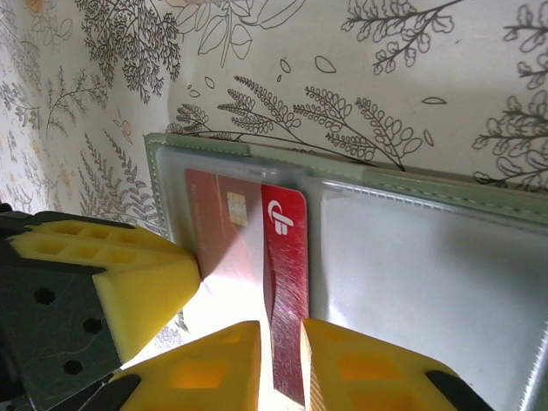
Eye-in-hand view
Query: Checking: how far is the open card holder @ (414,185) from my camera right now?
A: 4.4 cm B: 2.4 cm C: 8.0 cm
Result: C
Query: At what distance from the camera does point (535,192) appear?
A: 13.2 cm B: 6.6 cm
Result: B
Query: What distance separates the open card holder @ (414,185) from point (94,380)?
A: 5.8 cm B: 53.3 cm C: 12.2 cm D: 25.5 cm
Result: C
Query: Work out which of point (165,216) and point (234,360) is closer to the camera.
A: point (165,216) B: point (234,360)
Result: B
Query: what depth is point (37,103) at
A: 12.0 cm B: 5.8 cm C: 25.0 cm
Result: C
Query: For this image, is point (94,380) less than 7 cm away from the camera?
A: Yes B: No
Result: B
